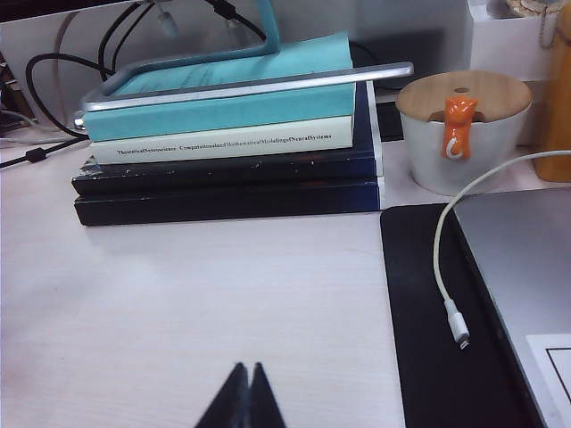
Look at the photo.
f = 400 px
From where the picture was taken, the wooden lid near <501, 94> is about 326mm away.
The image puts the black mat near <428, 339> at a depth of 242mm.
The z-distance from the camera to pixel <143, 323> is 290mm.
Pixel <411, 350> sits 238mm from the camera.
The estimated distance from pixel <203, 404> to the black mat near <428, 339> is 136mm.
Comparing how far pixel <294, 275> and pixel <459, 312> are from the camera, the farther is pixel <294, 275>.
